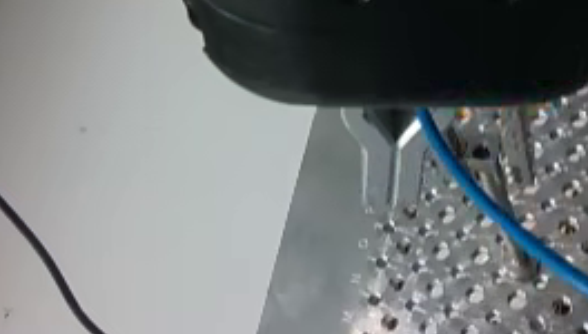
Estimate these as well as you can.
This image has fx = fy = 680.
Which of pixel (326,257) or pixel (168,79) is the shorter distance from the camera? pixel (326,257)
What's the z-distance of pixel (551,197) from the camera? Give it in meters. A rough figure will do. 0.3
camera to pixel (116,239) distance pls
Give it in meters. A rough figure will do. 1.4
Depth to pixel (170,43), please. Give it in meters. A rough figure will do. 1.5
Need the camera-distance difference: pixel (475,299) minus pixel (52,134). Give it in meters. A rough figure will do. -1.2
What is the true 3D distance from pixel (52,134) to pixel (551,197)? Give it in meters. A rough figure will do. 1.4
